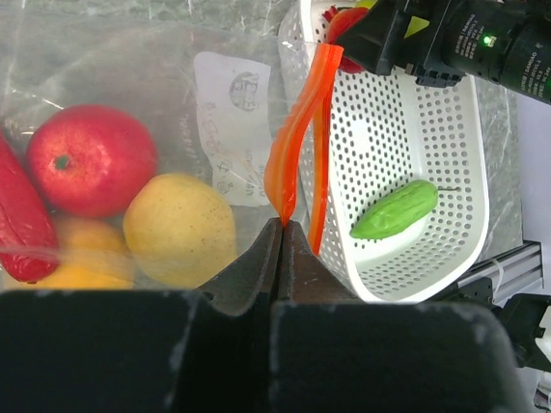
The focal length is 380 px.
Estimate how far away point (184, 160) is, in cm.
34.5
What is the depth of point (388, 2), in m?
0.31
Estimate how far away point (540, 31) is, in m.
0.25
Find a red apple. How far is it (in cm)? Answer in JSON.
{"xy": [92, 156], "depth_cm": 23.4}
